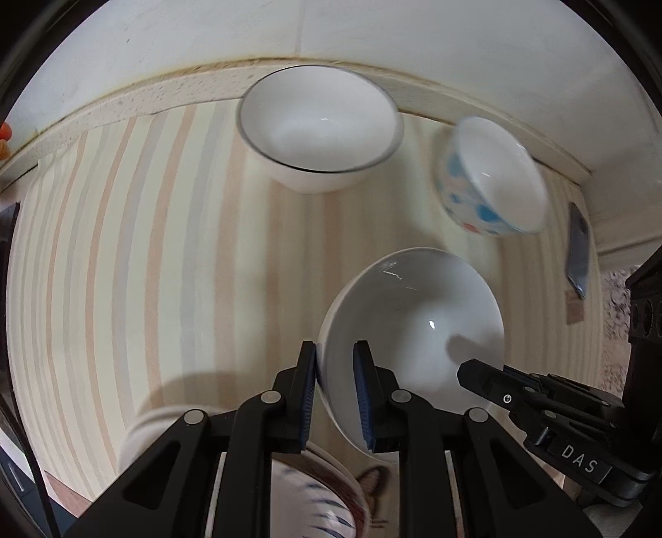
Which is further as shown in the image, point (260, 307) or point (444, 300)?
point (260, 307)

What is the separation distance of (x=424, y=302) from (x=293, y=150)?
0.573ft

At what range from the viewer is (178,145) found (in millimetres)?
192

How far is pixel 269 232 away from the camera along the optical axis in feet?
0.650

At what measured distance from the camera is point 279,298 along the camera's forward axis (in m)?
0.193

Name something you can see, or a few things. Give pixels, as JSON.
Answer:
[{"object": "stacked plates", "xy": [314, 505]}, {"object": "phone", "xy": [579, 244]}, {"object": "tiled wall", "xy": [331, 32]}]

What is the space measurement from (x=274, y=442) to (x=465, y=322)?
0.418 ft

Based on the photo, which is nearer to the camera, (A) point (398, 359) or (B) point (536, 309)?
(A) point (398, 359)

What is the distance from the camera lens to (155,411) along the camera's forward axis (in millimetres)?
155

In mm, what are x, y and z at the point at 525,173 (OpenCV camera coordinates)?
(204, -115, 195)

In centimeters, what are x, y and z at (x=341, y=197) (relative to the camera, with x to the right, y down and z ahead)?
(0.7, -7.3, 21.3)

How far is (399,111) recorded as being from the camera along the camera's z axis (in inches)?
9.65

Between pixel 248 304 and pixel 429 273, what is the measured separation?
13.2 centimetres

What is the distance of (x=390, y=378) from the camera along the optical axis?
8.8 centimetres

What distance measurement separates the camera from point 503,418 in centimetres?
21.4

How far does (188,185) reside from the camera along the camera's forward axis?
19.0 cm

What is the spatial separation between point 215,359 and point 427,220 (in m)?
0.221

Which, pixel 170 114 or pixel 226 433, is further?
pixel 170 114
